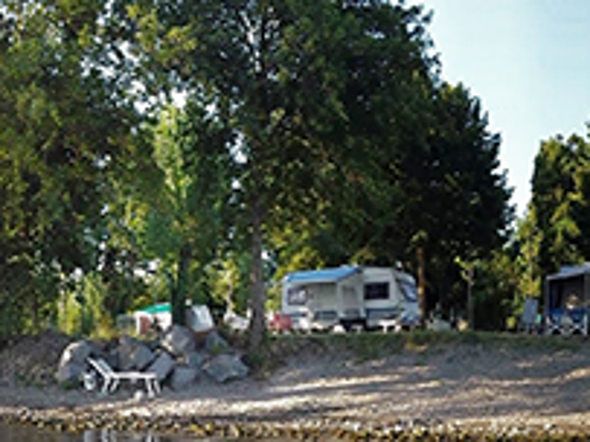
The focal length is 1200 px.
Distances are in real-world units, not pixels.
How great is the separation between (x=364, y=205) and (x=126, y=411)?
9.32m

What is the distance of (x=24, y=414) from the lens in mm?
26125

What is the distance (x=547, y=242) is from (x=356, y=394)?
26945 millimetres

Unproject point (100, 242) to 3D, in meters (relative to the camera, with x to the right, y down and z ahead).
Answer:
(-5.52, 0.69, 36.64)

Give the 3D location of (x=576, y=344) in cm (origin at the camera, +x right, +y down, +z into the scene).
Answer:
(719, 315, 2983)

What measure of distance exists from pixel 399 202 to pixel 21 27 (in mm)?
16099

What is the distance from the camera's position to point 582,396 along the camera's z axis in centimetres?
2493

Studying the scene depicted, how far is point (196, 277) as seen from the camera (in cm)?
5184

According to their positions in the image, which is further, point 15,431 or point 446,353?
point 446,353

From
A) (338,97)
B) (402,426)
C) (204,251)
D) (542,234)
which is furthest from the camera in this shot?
(542,234)

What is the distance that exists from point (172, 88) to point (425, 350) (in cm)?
873

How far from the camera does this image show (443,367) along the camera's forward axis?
1104 inches

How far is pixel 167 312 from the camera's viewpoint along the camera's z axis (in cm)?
5361

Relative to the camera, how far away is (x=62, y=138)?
32165 millimetres

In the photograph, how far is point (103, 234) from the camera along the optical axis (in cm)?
3550

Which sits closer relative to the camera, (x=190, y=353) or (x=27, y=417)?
(x=27, y=417)

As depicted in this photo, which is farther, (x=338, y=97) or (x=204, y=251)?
(x=204, y=251)

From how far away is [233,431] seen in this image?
22636 millimetres

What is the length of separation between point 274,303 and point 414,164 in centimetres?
2509

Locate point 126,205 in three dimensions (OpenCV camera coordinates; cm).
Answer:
(-441, -39, 3390)

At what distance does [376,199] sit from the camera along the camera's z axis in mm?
30584

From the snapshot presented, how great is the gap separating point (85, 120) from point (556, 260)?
26.3m

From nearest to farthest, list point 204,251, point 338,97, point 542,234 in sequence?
point 338,97 < point 204,251 < point 542,234
